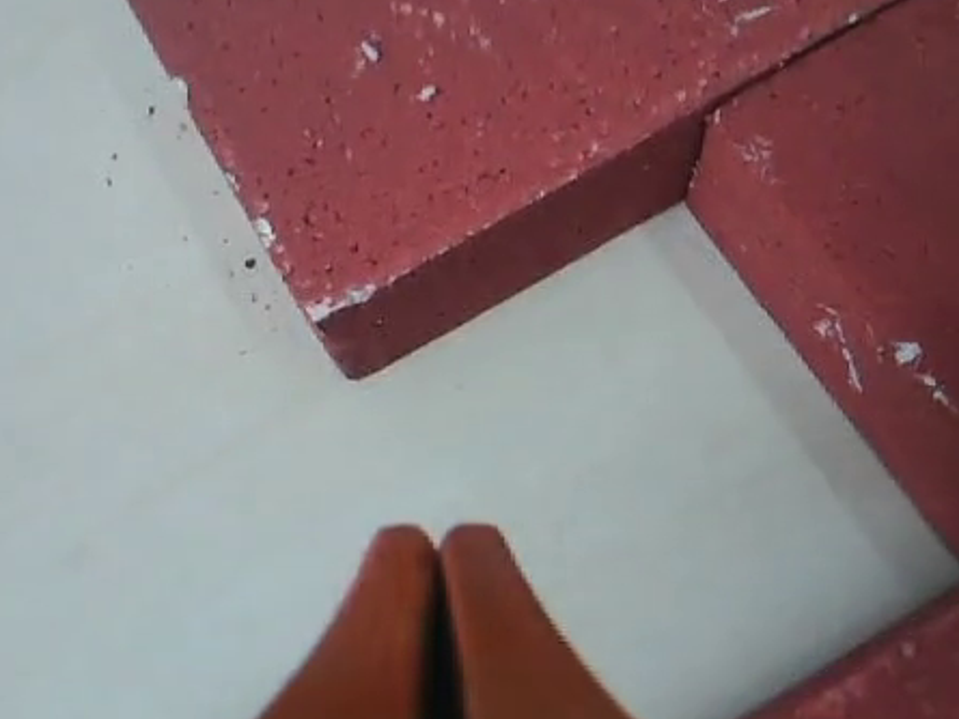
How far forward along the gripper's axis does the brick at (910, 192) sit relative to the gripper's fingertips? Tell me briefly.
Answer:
Around 14.6 centimetres to go.
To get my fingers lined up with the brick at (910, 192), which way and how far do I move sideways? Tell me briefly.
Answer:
Roughly 11.2 centimetres to the right.
